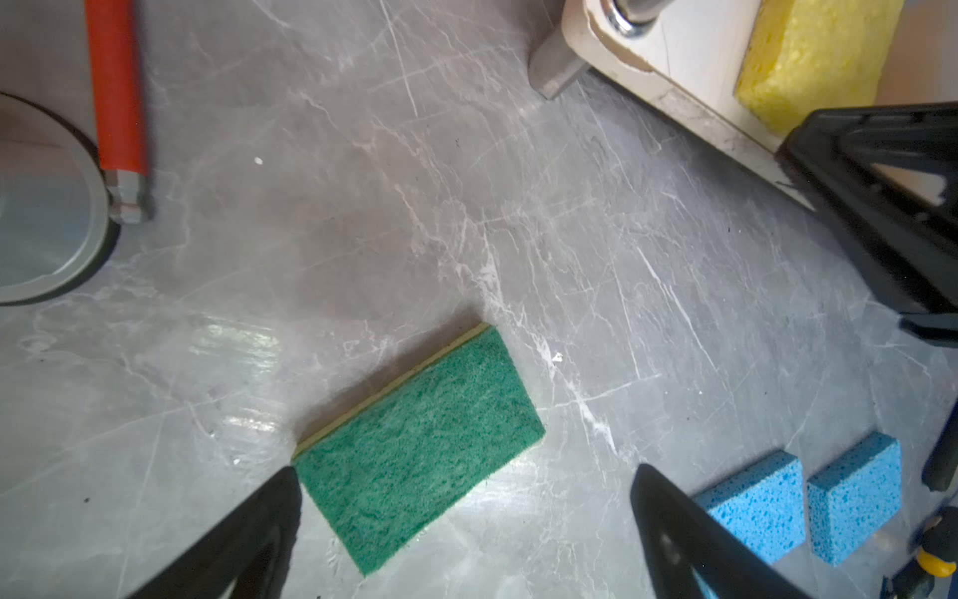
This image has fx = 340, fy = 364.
Question: Still short of the green sponge after the jaws advance 7 cm straight ahead?
Answer: nope

Question: Relative to the gripper, how far over to the left or right is the green sponge? Use centimeters.
Answer: left 2.5 cm

